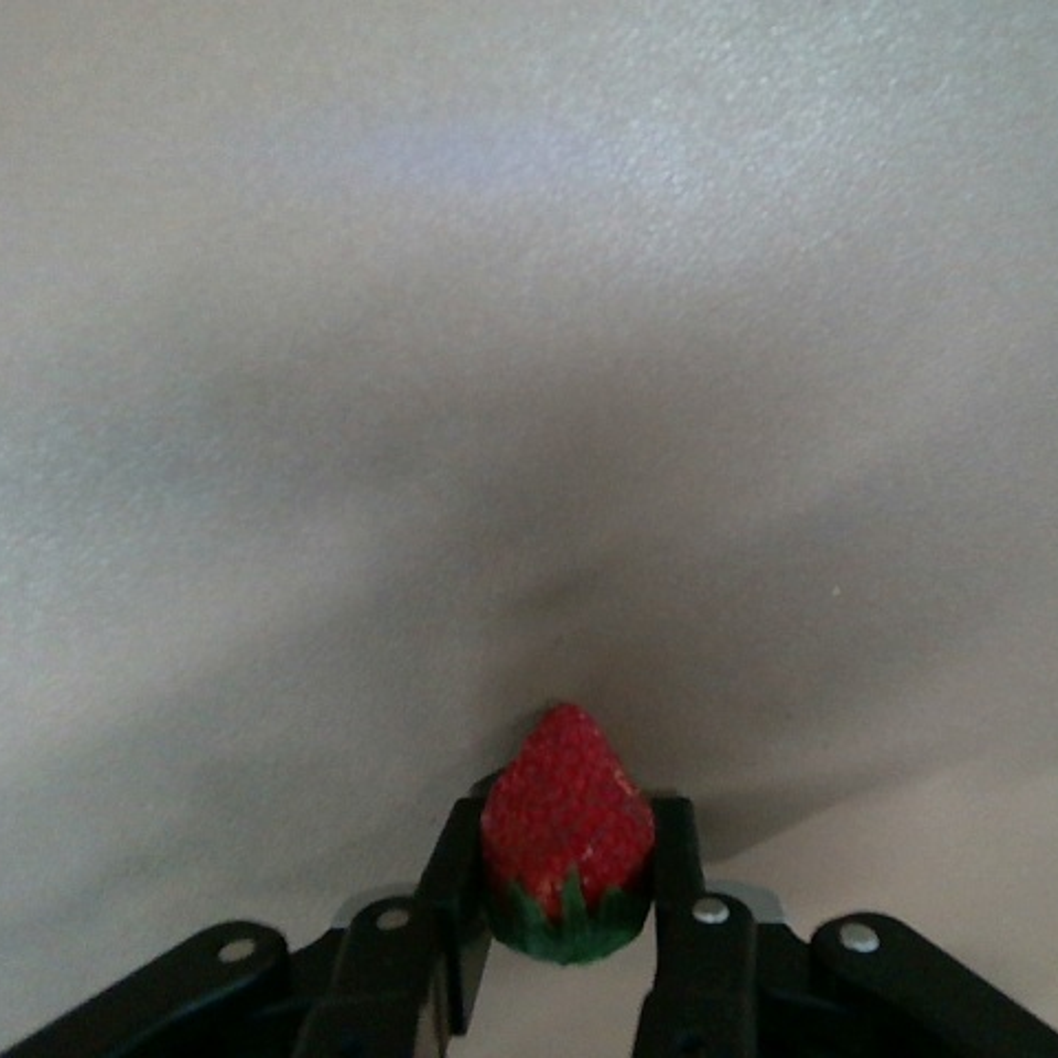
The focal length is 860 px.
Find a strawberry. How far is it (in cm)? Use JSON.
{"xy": [567, 821], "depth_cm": 13.5}
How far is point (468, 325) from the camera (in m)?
0.132
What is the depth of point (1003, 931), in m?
0.176
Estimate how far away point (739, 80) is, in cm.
12.3
